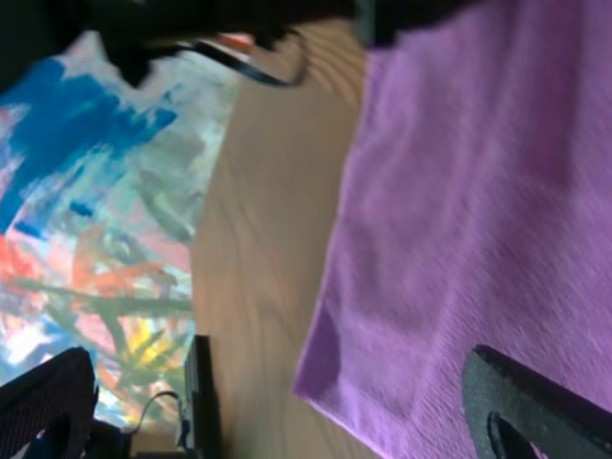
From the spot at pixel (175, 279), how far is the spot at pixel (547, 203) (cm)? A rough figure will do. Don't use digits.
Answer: one hundred twenty-six centimetres
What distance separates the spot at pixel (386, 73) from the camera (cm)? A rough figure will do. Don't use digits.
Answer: twenty-nine centimetres
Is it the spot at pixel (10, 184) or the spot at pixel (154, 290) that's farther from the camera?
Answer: the spot at pixel (154, 290)
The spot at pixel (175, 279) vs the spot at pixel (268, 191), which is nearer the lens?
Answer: the spot at pixel (268, 191)
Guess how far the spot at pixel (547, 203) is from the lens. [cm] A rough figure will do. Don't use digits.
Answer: sixteen centimetres
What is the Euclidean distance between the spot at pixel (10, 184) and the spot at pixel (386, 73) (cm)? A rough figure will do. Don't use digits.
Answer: one hundred ten centimetres
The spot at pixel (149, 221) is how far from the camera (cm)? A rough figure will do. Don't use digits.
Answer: one hundred seventeen centimetres
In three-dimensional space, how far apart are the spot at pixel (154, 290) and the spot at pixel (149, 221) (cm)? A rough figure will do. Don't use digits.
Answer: twenty-six centimetres
